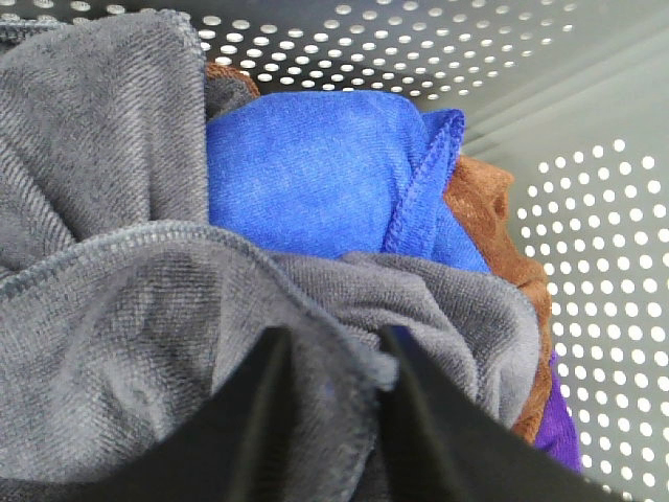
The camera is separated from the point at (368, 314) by 16.7 cm.
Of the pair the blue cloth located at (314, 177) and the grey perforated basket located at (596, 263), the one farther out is the grey perforated basket.
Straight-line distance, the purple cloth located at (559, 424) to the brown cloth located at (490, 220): 10.5 cm.
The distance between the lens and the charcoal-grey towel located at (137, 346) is 12.7 cm.
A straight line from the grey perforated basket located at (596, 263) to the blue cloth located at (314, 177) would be 14.5 cm long.
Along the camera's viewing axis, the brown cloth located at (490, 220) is 23.3 cm out.
